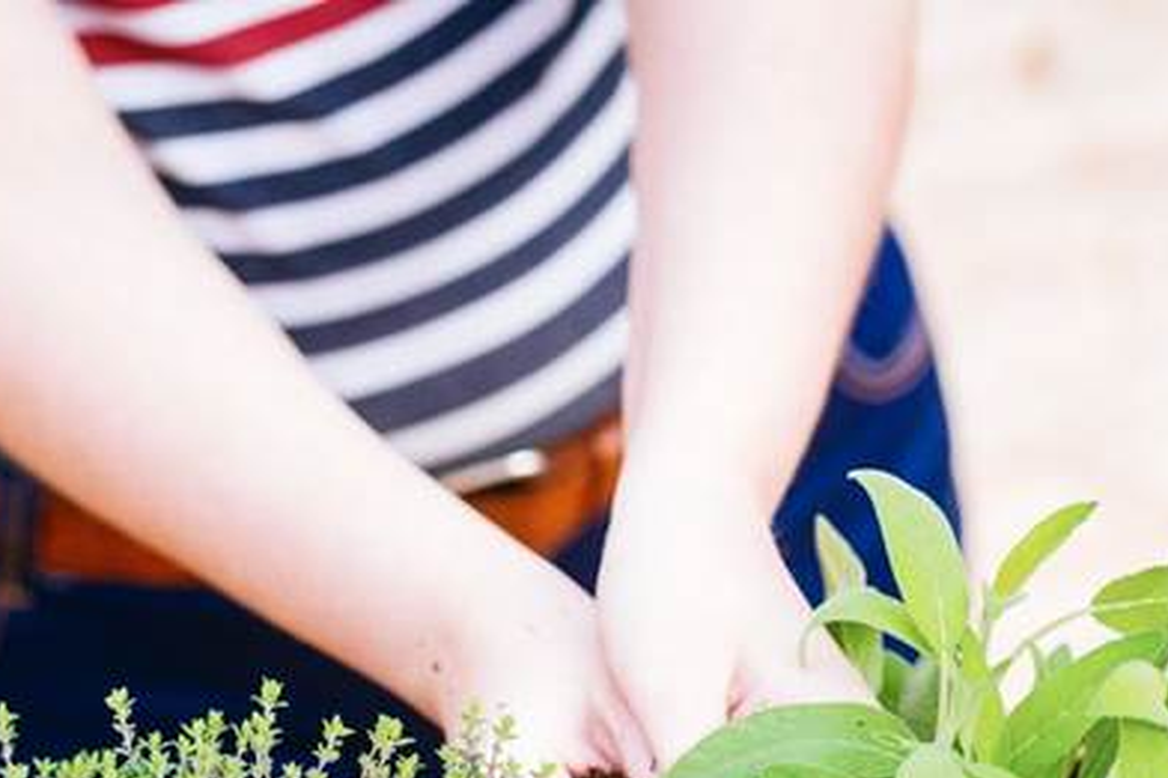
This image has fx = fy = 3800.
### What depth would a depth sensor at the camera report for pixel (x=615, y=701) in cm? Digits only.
105

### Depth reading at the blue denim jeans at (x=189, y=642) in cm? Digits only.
134

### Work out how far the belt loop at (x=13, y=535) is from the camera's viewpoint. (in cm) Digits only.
132

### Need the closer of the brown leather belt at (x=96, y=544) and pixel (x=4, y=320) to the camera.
pixel (x=4, y=320)

